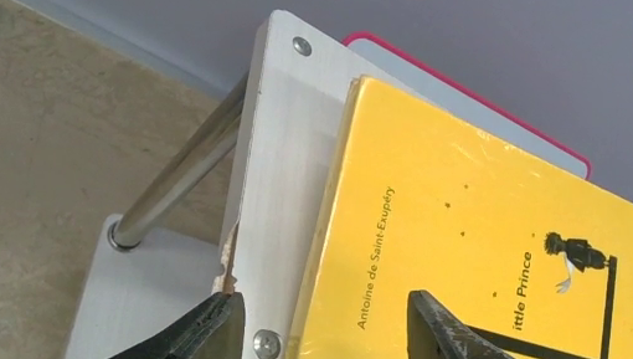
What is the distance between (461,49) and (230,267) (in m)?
0.520

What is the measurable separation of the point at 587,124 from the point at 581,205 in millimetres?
544

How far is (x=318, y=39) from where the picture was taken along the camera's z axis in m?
0.298

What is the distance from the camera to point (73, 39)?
627 mm

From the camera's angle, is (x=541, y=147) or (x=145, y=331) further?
(x=541, y=147)

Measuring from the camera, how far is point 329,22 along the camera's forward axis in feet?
2.064

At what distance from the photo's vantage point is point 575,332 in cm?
23.8

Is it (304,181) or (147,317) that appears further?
(147,317)

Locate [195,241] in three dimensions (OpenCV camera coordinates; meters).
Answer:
(-0.116, 0.061, 0.522)

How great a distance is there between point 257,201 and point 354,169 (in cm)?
4.4

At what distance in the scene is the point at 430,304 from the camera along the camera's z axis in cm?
12.5

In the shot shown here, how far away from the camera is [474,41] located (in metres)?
0.629

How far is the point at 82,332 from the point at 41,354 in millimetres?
67

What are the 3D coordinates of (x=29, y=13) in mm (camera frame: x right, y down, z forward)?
(-311, -179, 608)

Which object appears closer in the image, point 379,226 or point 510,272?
point 379,226

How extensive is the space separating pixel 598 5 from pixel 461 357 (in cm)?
60.1

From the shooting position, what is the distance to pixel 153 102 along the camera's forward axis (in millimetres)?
652

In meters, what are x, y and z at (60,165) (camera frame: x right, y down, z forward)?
(-0.255, -0.013, 0.550)

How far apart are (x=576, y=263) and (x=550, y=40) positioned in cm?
44.9

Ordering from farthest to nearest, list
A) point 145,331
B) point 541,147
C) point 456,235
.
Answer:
point 541,147 → point 145,331 → point 456,235

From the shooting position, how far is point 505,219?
233 mm

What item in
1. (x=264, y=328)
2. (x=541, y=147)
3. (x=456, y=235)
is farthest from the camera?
(x=541, y=147)

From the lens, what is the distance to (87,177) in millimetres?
561
